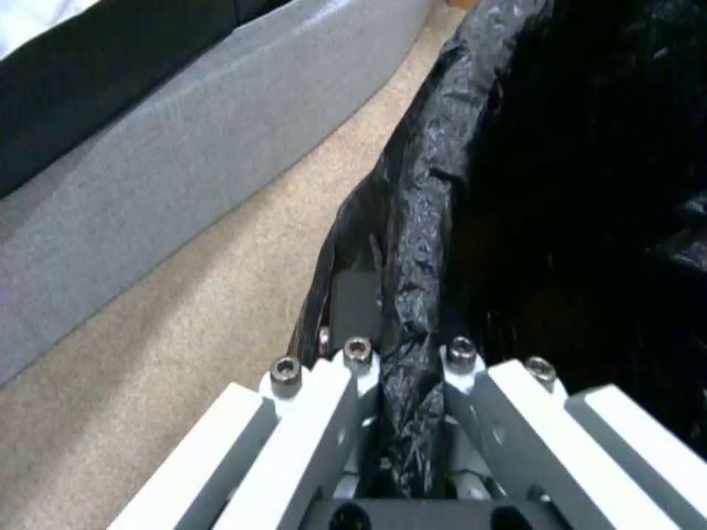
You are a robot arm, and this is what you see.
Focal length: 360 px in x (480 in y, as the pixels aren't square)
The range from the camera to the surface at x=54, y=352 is 424 mm.
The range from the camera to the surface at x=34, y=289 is 373 mm.
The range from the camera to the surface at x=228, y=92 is 443 mm.
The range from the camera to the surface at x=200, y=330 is 460 mm.
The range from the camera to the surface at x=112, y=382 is 418 mm.
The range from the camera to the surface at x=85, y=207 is 373 mm.
